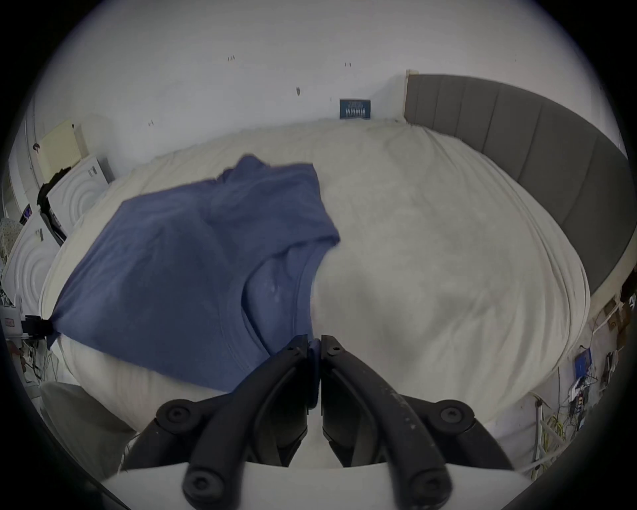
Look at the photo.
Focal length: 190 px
The estimated depth of the surface at column 330, row 211 from the camera is 26.1 centimetres.
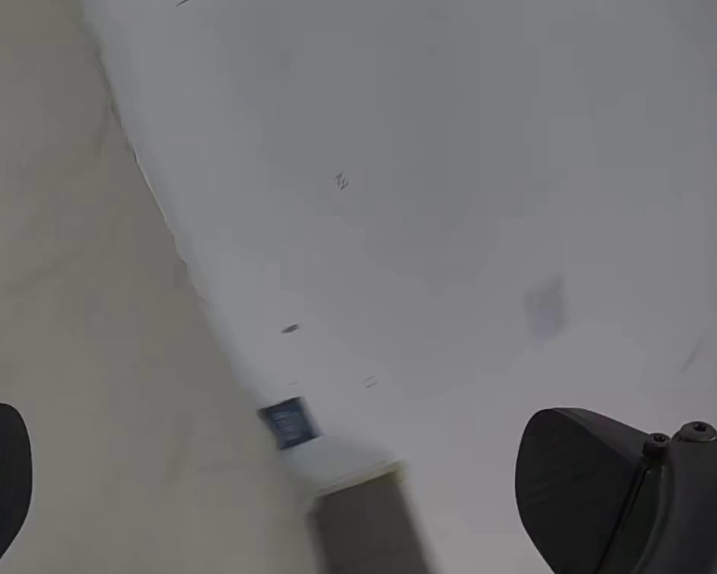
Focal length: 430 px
The estimated depth of the surface at column 89, row 72 from the camera is 90.7 centimetres.
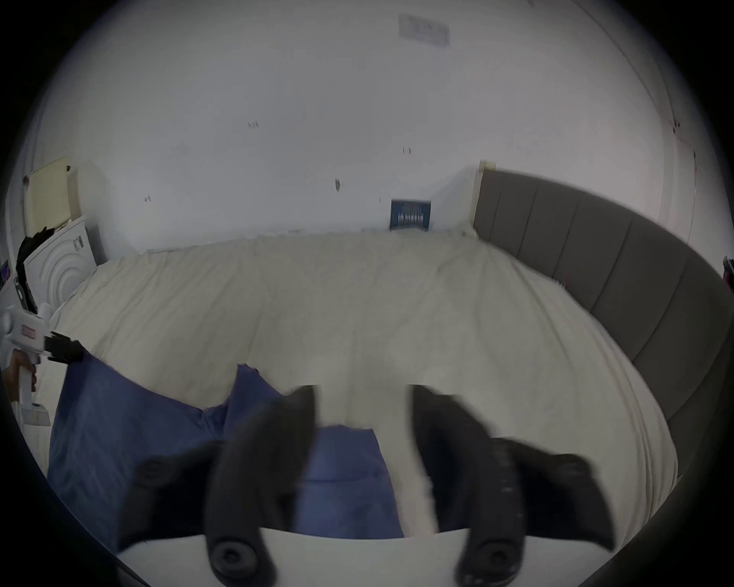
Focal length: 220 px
The estimated depth of the surface at column 325, row 182 from the camera is 77.1 centimetres.
